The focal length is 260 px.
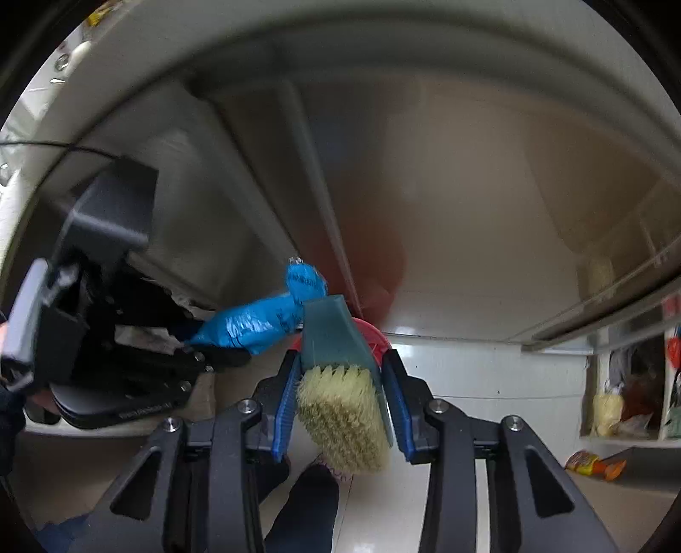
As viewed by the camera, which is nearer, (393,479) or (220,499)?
(220,499)

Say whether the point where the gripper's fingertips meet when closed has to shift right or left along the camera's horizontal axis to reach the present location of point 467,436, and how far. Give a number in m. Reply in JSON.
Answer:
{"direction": "right", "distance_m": 0.032}

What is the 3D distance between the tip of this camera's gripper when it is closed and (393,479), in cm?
71.6

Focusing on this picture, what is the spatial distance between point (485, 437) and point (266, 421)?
64 mm

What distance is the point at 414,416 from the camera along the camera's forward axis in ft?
0.23

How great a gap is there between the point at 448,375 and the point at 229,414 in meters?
0.75

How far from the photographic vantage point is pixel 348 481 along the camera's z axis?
0.61 meters

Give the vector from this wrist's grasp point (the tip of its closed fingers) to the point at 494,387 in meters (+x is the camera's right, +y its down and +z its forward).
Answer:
(0.467, 0.261, 0.534)

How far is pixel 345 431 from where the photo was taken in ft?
0.30

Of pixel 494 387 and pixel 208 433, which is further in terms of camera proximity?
pixel 494 387

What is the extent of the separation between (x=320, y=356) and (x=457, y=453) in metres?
0.07

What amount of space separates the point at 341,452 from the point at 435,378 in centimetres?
68.3

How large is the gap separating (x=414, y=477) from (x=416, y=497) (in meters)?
0.08

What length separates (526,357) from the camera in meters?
0.67

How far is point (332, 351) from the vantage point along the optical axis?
10.5cm

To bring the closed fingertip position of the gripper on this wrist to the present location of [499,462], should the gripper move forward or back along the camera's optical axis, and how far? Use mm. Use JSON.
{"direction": "back", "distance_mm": 78}

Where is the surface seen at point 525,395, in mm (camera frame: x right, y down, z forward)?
(590, 338, 636)

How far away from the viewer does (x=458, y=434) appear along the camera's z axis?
0.184 ft

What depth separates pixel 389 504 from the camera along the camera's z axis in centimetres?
57.8

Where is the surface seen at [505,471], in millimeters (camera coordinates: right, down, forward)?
(43, 47, 46)

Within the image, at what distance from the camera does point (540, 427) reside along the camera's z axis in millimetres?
589

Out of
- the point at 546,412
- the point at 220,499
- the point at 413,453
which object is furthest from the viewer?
the point at 546,412

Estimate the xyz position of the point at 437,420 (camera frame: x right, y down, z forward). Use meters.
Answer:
(0.027, 0.036, 0.063)

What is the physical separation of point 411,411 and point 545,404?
3.006 feet

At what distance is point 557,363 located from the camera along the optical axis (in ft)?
2.12

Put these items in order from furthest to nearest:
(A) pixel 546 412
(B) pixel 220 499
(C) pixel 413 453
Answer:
1. (A) pixel 546 412
2. (C) pixel 413 453
3. (B) pixel 220 499
